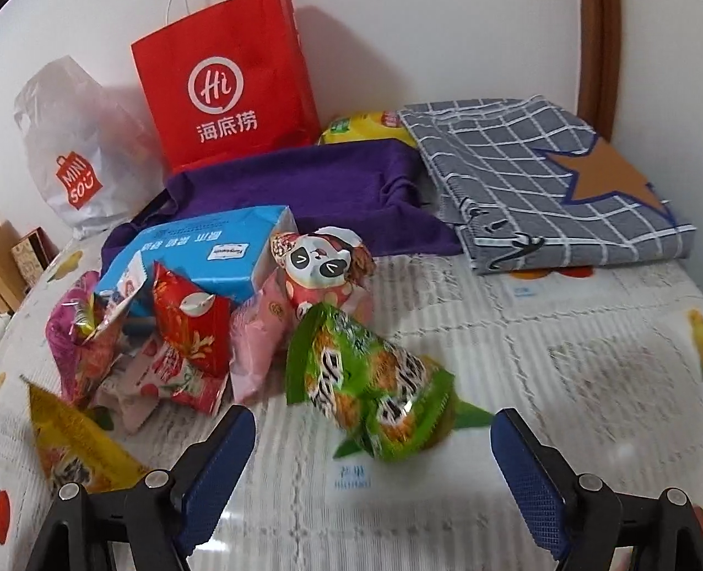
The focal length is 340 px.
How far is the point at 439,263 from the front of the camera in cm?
25.5

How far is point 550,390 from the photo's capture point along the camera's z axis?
0.516 feet

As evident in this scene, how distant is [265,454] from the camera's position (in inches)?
6.07

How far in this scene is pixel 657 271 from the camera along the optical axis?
0.211 meters

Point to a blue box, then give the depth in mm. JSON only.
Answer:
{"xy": [211, 248], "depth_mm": 210}

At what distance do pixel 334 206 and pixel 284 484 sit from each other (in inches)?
10.51

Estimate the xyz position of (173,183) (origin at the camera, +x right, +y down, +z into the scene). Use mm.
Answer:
(-262, -154, 435)

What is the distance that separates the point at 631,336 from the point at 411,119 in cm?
32.9

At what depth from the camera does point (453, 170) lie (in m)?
0.273

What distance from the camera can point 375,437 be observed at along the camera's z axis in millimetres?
140

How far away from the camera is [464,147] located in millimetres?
358

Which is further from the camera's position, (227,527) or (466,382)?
(466,382)

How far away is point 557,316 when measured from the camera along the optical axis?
0.197 meters

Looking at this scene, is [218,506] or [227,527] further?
[227,527]

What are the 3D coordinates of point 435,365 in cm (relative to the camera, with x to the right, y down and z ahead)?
(4.8, 4.5, 18.4)

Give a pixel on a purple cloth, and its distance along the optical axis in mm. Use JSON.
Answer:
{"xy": [305, 187], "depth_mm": 394}

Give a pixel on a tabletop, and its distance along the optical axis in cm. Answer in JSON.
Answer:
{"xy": [614, 341], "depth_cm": 17.1}

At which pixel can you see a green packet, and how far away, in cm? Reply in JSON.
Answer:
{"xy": [366, 386], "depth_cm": 13.9}

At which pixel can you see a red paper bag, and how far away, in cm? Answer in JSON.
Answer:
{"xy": [225, 77], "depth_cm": 36.5}

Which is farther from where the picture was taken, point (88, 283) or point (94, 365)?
point (88, 283)

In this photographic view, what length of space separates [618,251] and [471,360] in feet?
0.546

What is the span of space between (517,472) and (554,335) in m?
0.139
